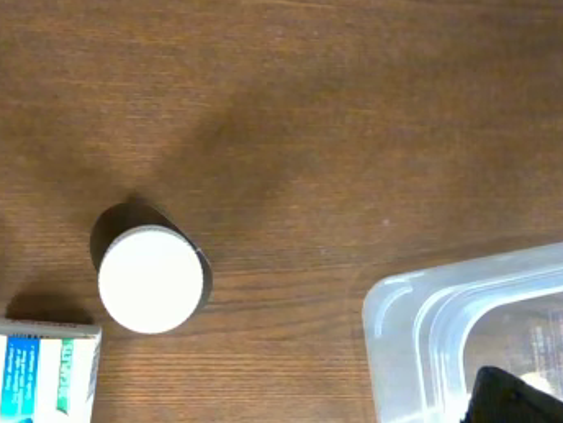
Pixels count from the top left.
Pixel (87, 135) has a depth from the camera of 24.8 cm.
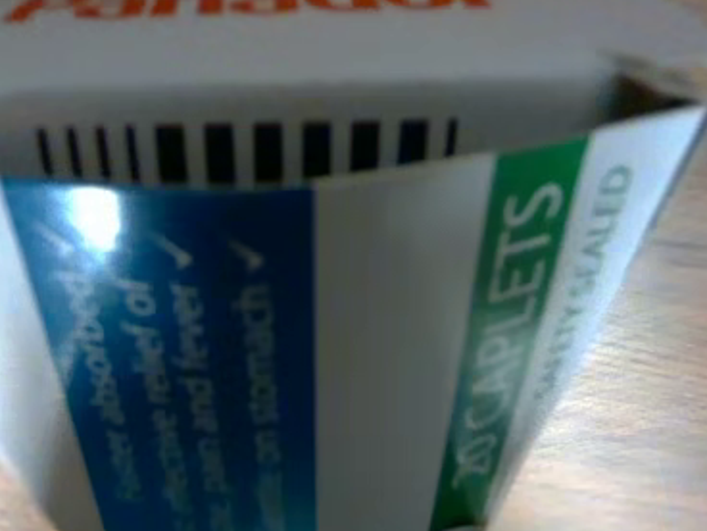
Pixel (690, 416) has a depth from the camera of 16.2 cm.
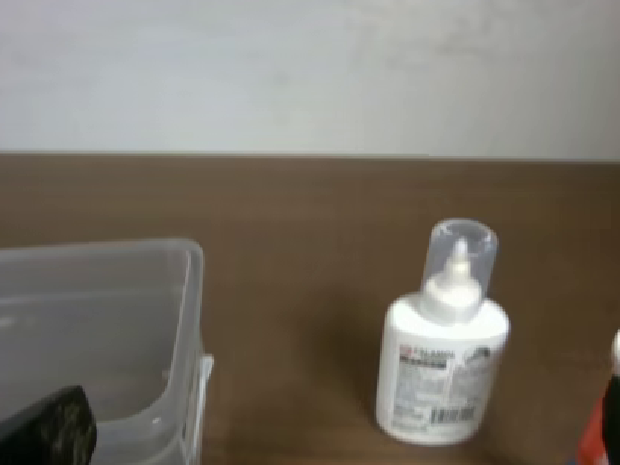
Pixel (238, 247) has a depth from the camera of 46.8 cm.
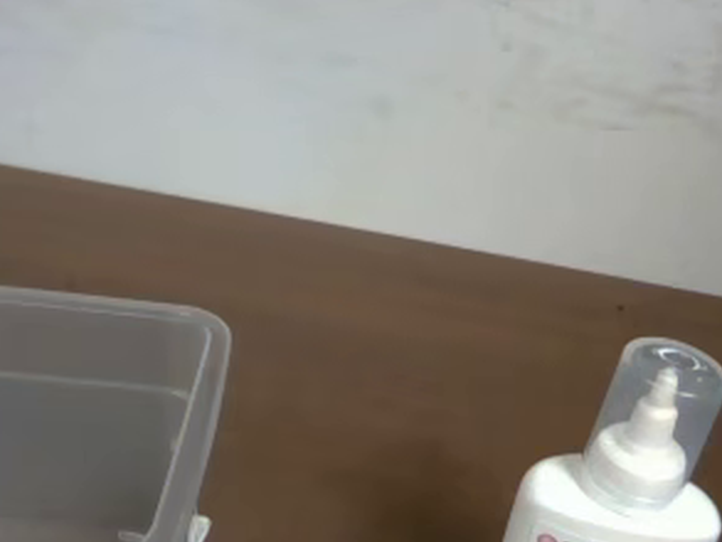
Pixel (412, 508) has a depth from the camera of 35.8 cm.
